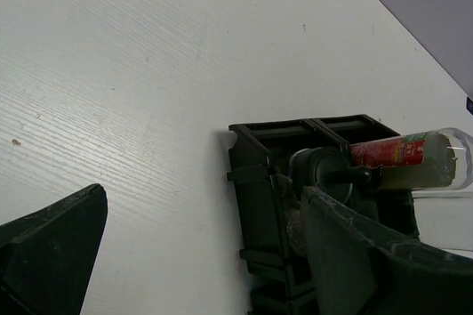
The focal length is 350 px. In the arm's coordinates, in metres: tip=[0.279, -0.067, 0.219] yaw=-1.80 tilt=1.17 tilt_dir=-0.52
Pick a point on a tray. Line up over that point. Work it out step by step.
Tray: at (268, 204)
Going straight down, the gripper lands at: (84, 207)
Error right in the image ~ 0.161 m
Error up in the image ~ 0.006 m
Image right, in the arm's axes = (cos(yaw), sin(yaw)) = (cos(-1.80), sin(-1.80)) = (-0.227, -0.974)
Image up, in the arm's axes = (-sin(yaw), cos(yaw)) = (0.974, -0.227)
Move = error right * image right + error up * image up = 0.161 * (-0.227, -0.974) + 0.006 * (0.974, -0.227) = (-0.031, -0.158) m
Goal = tip + move = (0.279, -0.067) + (-0.031, -0.158) = (0.248, -0.225) m
Length of the move = sqrt((-0.031)**2 + (-0.158)**2) = 0.161 m
Already lined up (within 0.02 m)? 0.161 >= 0.02, so no
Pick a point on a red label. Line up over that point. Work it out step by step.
Red label: at (399, 152)
Going straight down, the gripper lands at: (84, 207)
Error right in the image ~ 0.286 m
Error up in the image ~ 0.060 m
Image right, in the arm's axes = (cos(yaw), sin(yaw)) = (cos(-1.80), sin(-1.80)) = (-0.227, -0.974)
Image up, in the arm's axes = (-sin(yaw), cos(yaw)) = (0.974, -0.227)
Move = error right * image right + error up * image up = 0.286 * (-0.227, -0.974) + 0.060 * (0.974, -0.227) = (-0.006, -0.292) m
Goal = tip + move = (0.279, -0.067) + (-0.006, -0.292) = (0.273, -0.359) m
Length of the move = sqrt((-0.006)**2 + (-0.292)**2) = 0.292 m
Already lined up (within 0.02 m)? 0.292 >= 0.02, so no
